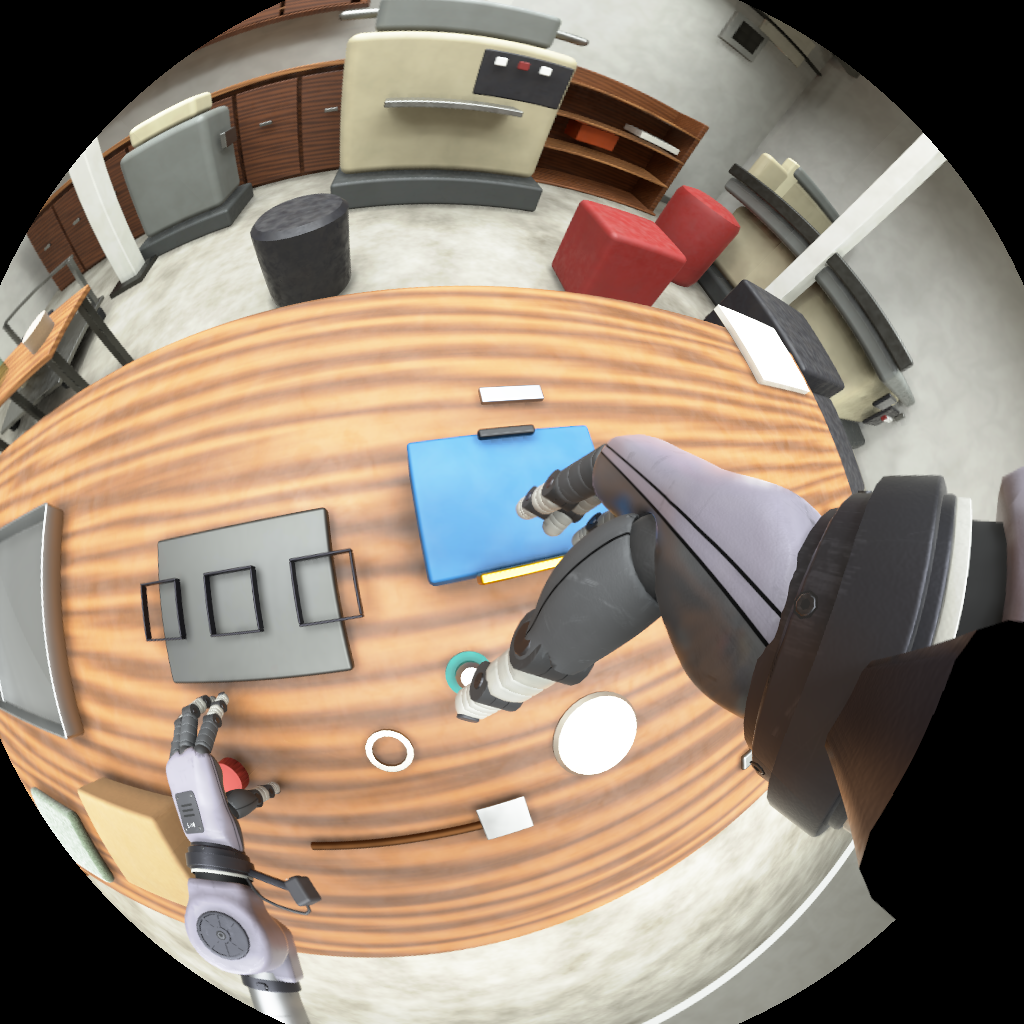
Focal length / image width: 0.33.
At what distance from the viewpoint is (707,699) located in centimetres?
39.8

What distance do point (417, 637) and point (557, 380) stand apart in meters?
0.396

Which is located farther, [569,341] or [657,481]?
[569,341]

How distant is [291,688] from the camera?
279 millimetres

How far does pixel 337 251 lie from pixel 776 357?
179.1cm

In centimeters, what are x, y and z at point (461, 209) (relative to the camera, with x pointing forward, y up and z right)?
(178.6, 226.0, -37.7)

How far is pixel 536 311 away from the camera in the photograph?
511 mm

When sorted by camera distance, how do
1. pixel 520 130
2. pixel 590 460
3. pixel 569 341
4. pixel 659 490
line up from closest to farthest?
pixel 659 490
pixel 590 460
pixel 569 341
pixel 520 130

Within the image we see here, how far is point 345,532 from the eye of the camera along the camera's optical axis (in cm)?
34.3

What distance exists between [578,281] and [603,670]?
186.4 cm

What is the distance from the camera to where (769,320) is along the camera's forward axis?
1.140 m

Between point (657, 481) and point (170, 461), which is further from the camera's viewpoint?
point (170, 461)

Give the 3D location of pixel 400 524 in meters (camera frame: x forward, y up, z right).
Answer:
(0.362, -0.014, -0.124)

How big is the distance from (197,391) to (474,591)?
0.507 metres

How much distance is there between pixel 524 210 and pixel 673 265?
1.464m

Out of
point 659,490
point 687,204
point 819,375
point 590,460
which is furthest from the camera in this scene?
point 687,204

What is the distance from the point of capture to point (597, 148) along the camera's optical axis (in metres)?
2.159

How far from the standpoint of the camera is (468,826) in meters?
0.271

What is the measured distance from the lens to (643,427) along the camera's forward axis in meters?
0.494

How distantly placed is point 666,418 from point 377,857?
77.6cm

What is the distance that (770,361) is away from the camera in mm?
694

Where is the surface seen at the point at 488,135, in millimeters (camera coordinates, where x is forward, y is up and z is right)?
(1297, 2658, -166)

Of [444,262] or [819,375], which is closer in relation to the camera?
[819,375]
